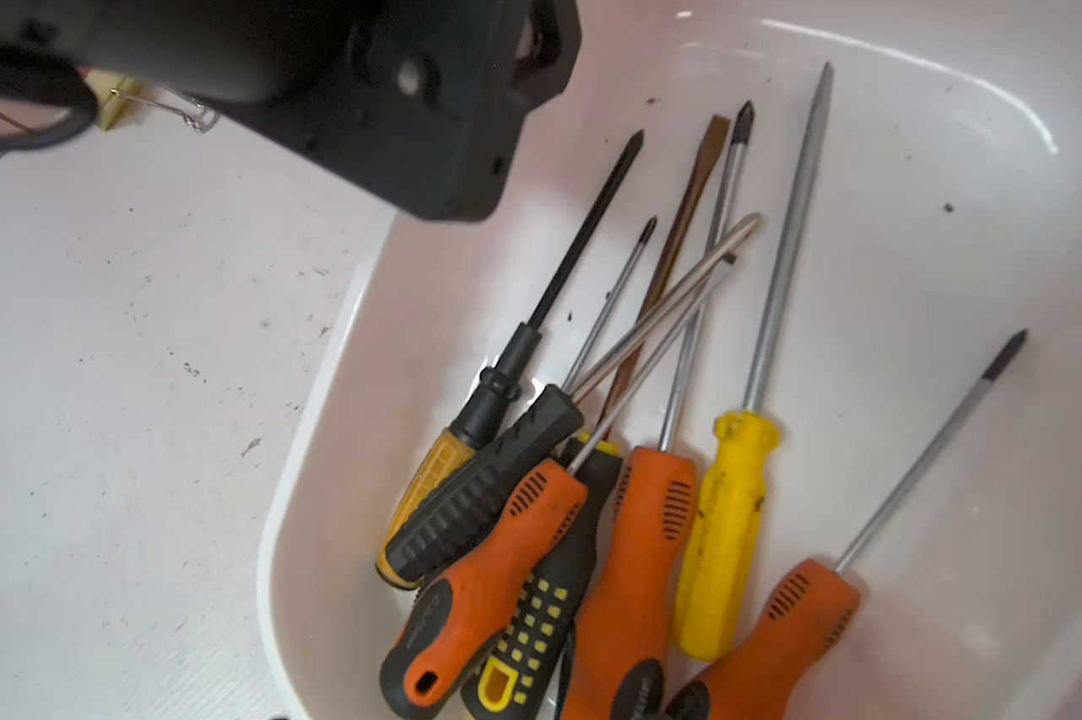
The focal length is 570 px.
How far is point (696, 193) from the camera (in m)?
0.196
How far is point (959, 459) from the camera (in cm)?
17.5
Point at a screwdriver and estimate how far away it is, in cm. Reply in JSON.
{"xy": [716, 567], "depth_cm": 17.2}
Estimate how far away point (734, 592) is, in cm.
17.2
